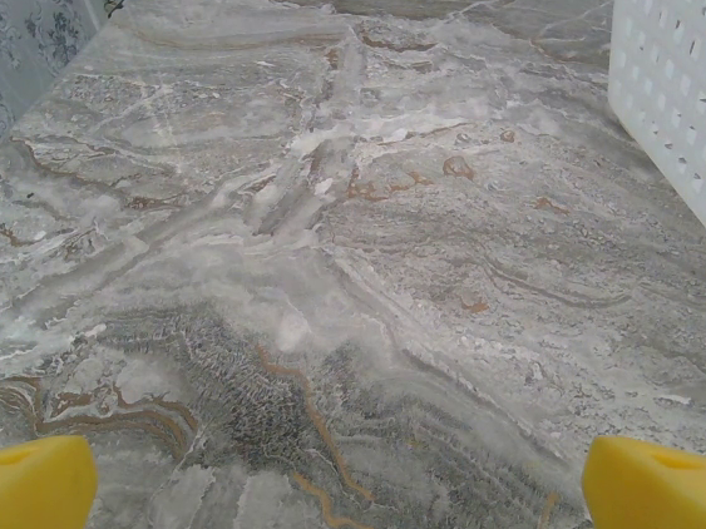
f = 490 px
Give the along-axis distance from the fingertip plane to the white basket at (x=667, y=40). 12.8 centimetres.
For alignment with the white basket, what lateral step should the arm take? Right: 11.9 centimetres.
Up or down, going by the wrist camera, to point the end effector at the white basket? Up.
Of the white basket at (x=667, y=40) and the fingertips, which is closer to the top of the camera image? The white basket at (x=667, y=40).
